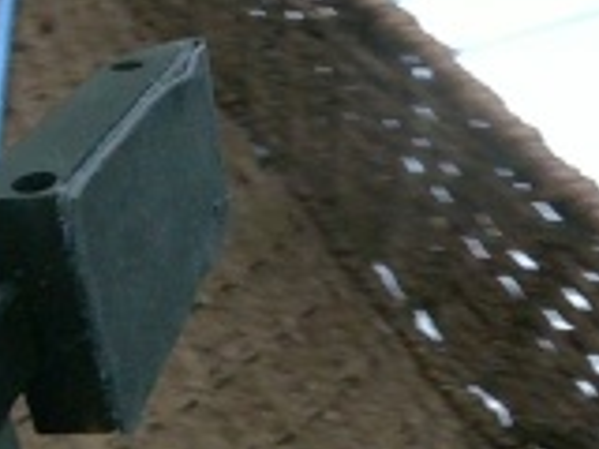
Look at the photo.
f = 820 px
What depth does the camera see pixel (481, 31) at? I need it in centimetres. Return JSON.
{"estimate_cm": 33.4}

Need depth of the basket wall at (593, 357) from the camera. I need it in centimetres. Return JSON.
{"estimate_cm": 17.4}

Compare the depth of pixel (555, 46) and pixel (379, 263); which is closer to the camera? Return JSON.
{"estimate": "pixel (379, 263)"}

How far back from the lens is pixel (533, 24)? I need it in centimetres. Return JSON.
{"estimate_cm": 33.7}

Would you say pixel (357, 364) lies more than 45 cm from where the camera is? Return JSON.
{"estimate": false}

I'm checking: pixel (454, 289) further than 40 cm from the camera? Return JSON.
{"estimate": false}

